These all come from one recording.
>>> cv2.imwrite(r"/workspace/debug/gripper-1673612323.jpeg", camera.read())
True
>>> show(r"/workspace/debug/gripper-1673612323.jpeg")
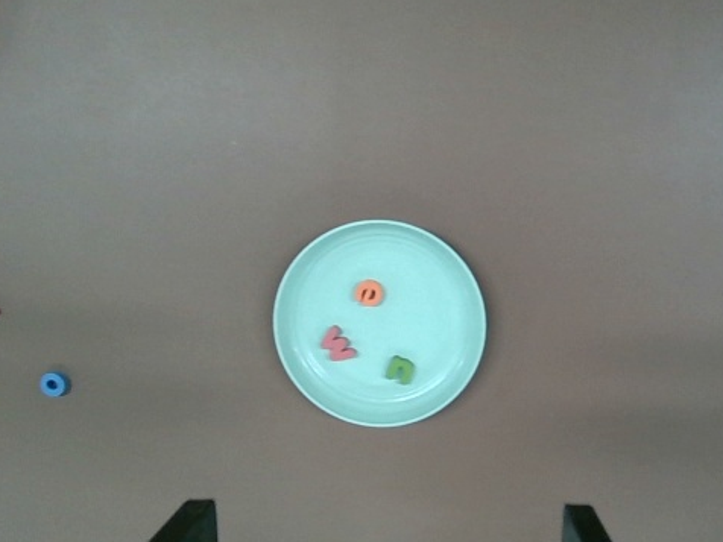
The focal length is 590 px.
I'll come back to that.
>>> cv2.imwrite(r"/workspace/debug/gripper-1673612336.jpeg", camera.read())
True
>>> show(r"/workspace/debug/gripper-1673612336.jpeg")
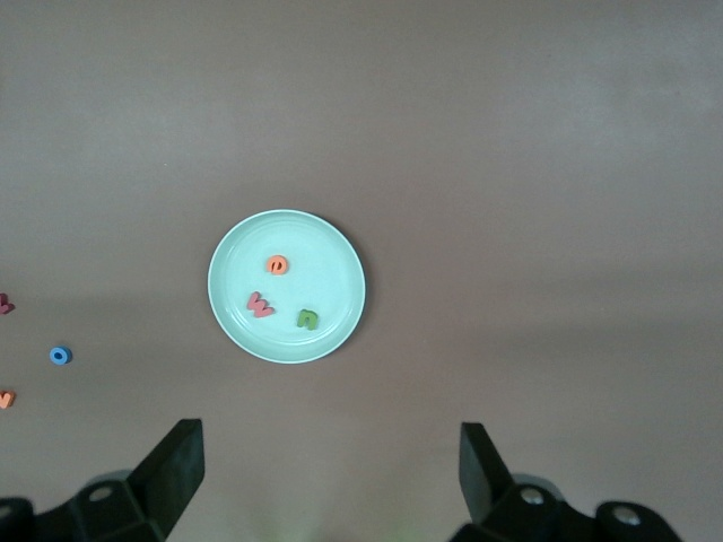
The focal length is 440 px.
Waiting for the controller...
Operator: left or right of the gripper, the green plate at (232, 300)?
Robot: Looks like left.
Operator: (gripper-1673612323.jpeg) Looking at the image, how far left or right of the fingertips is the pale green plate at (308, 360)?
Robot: Estimate: 106 mm left.
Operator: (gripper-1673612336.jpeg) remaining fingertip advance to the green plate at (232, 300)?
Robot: About 405 mm.
